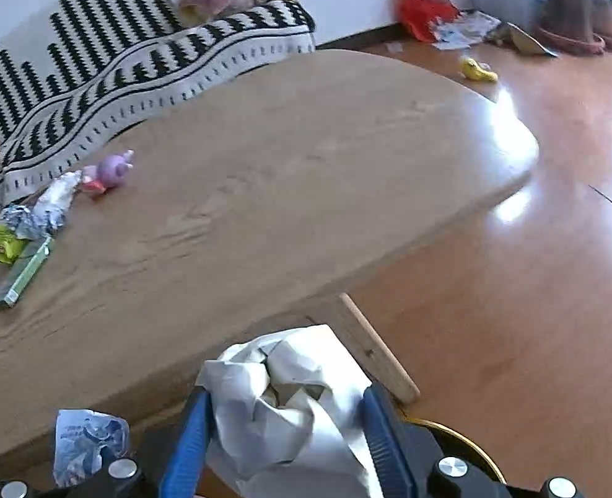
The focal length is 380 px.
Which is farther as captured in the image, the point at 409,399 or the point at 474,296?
the point at 474,296

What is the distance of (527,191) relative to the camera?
2.968 feet

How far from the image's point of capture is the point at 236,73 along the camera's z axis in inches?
42.61

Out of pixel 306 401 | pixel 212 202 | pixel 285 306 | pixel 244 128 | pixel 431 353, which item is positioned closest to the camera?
pixel 306 401

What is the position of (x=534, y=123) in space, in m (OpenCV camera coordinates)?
(0.801, -0.469, 1.124)

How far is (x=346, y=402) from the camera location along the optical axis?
11.2 cm

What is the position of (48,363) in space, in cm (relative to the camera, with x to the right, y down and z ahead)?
(-21.7, 8.9, 25.6)

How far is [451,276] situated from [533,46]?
1.642 m

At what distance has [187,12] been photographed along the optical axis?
127.1 cm

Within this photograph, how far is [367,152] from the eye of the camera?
33.4 cm

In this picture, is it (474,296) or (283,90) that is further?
(474,296)

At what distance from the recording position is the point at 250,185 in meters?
0.345

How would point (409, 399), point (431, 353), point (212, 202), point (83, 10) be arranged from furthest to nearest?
point (83, 10), point (431, 353), point (409, 399), point (212, 202)

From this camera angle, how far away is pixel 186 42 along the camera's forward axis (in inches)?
39.86

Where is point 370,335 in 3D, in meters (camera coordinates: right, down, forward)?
(0.078, 0.103, 0.447)

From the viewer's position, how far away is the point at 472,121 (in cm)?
33.8

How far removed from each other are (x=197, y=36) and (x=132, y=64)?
0.744 ft

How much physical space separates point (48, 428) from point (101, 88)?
1.079 metres

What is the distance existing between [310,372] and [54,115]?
1270 millimetres

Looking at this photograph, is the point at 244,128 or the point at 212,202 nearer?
the point at 212,202

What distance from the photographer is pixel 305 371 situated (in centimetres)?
11.6

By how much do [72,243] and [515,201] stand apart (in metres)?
0.969

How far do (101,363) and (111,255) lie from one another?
0.418 feet
